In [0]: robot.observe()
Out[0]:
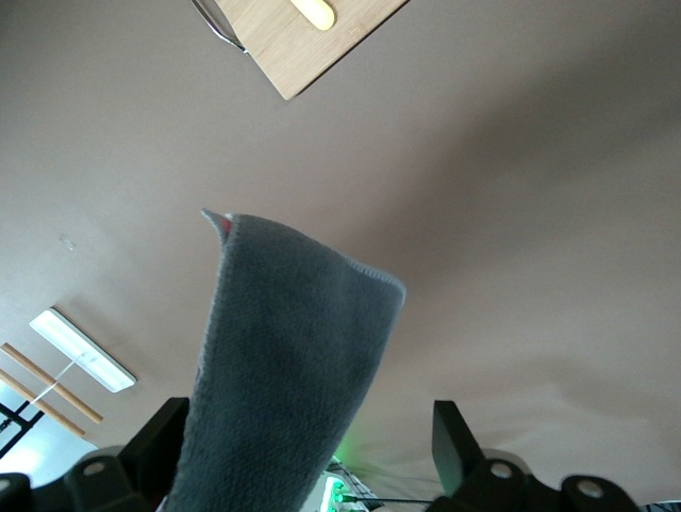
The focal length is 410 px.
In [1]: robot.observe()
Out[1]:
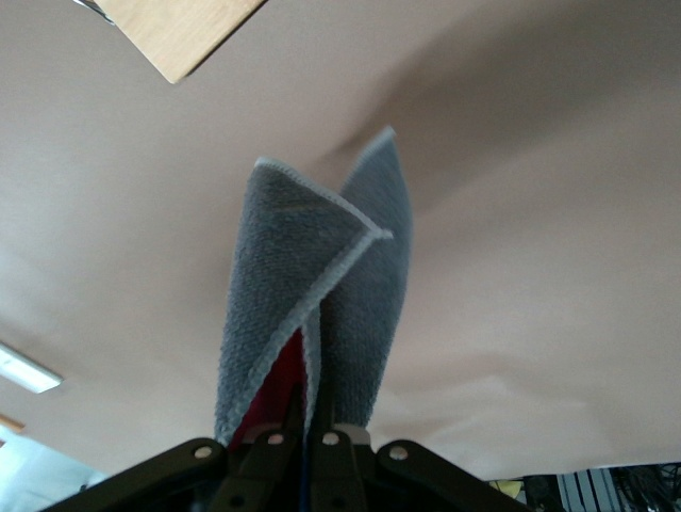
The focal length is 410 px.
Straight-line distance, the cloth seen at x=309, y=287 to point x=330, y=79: 24.3cm.
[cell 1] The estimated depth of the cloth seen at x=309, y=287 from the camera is 16.4cm.
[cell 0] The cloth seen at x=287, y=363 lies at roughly 16.6cm from the camera.
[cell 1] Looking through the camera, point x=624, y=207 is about 38.0cm away.
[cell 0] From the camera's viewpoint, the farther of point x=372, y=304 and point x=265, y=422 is point x=372, y=304.
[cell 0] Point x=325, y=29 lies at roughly 40.1cm from the camera.
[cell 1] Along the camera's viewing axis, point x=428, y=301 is 50.6cm out.
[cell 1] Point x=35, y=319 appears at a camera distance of 69.5cm.
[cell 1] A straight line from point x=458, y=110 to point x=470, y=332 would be 29.6cm long.
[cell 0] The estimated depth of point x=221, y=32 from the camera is 44.0cm.
